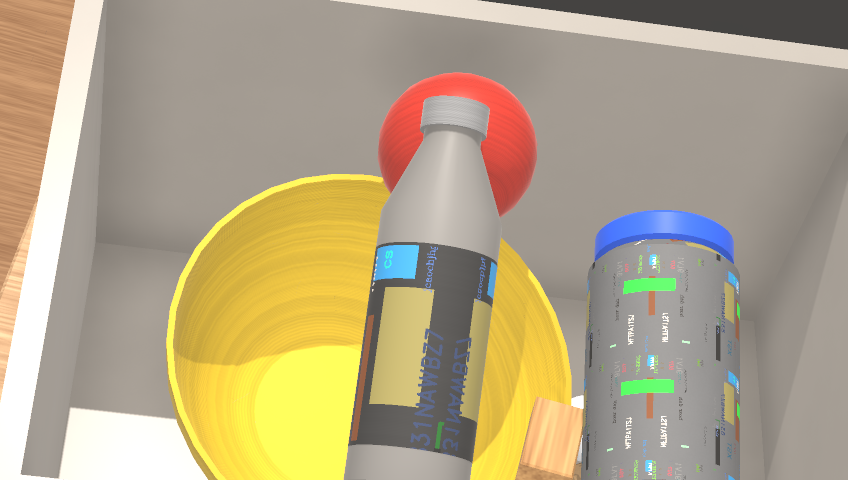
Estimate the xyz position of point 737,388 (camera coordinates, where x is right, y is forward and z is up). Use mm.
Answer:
(143, 963, -68)

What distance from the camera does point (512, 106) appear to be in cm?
98.2

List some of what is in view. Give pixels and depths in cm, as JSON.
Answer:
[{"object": "jar", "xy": [662, 351], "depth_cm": 94.7}]

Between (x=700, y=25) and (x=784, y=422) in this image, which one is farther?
(x=700, y=25)

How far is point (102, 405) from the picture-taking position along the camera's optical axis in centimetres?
110.7

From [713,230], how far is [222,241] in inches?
9.09

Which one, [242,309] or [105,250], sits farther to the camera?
[105,250]

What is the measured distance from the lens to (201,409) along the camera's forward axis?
1.00 m

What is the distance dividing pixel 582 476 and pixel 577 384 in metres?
0.21

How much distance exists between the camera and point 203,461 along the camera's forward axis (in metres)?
0.94

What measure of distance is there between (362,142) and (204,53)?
0.329 feet

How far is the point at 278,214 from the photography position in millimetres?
1022

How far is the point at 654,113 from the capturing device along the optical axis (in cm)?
106.4

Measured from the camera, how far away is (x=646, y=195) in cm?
111.7

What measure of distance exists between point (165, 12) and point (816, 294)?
362 millimetres

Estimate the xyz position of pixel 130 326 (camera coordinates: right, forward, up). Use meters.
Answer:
(-0.158, 1.139, -0.047)

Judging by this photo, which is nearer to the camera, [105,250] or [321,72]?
[321,72]

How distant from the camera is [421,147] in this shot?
3.083 ft
